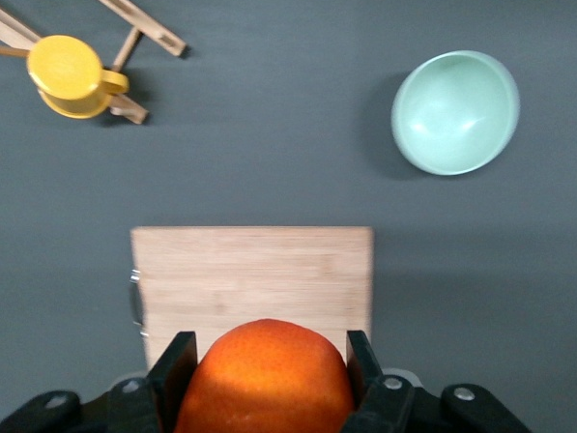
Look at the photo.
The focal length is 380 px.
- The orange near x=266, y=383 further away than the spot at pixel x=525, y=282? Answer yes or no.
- no
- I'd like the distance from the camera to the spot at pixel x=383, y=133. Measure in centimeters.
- 48.5 centimeters
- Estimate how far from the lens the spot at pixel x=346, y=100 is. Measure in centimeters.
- 47.9 centimeters
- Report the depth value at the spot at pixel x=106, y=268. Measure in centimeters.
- 55.8 centimeters
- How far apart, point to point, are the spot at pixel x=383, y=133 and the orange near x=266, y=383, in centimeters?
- 42.0 centimeters
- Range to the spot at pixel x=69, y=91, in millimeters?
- 396 millimeters
